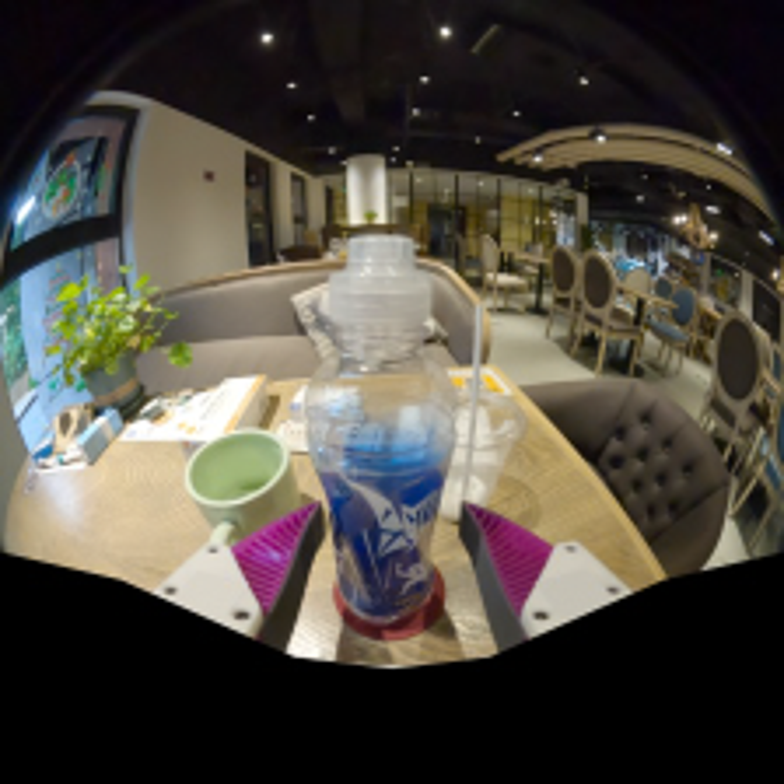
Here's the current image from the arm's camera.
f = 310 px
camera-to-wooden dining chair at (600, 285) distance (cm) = 185.3
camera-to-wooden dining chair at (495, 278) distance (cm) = 343.4
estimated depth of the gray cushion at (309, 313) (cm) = 123.5
